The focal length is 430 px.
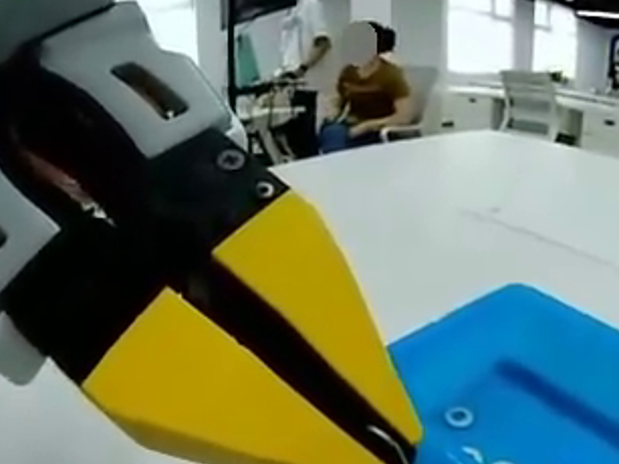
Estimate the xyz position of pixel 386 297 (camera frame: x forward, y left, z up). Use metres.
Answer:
(0.346, -0.063, -0.054)

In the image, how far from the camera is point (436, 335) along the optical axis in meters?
0.200

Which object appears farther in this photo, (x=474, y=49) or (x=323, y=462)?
(x=474, y=49)

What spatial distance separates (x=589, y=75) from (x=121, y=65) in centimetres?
653.7

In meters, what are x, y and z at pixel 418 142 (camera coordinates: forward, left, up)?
(0.976, -0.247, 0.217)

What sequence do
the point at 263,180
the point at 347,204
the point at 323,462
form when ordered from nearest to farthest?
the point at 323,462 → the point at 263,180 → the point at 347,204

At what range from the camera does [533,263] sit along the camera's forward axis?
36.9cm

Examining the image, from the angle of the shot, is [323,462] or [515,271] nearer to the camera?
[323,462]

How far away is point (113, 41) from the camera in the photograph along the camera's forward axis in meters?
0.092

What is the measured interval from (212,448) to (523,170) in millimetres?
751

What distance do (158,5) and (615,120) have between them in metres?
4.132

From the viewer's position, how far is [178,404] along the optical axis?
0.058m

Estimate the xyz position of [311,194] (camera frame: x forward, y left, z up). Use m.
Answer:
(0.648, -0.002, 0.056)

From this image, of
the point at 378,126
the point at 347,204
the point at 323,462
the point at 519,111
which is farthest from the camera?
the point at 519,111

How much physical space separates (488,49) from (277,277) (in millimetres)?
5762

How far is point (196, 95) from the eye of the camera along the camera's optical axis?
0.296 ft

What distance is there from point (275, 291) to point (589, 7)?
683.9 cm

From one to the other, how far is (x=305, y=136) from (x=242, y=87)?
0.491m

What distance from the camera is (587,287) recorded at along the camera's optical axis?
0.314m

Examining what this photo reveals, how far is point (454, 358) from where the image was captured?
210 millimetres

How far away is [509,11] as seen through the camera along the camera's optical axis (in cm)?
478.3

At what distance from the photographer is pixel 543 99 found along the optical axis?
251.2cm

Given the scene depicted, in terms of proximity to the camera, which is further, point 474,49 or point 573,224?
point 474,49
